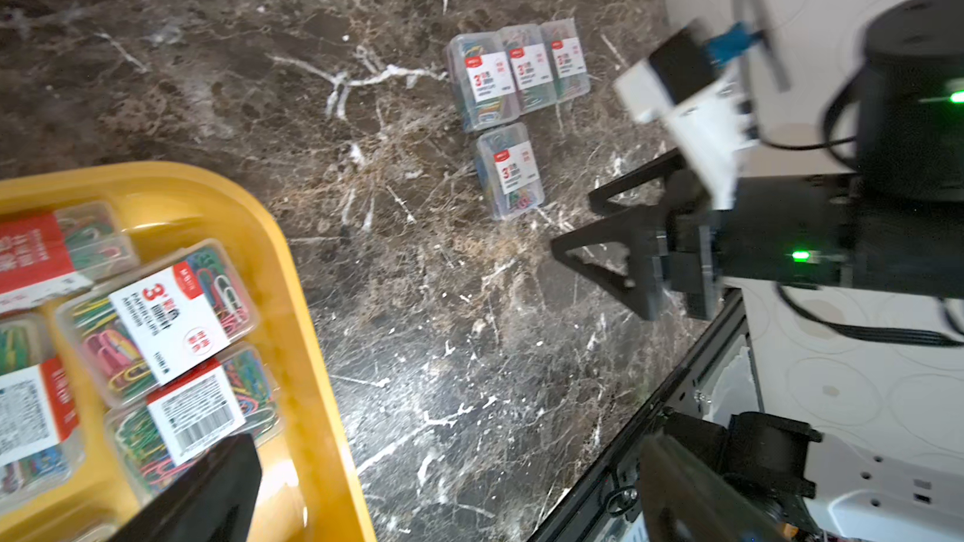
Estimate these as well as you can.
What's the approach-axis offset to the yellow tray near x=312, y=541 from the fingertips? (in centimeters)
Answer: 6.7
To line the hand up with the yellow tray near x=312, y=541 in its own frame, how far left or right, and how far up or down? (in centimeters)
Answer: left 7.8; down 16.7
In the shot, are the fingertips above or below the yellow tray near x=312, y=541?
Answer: above
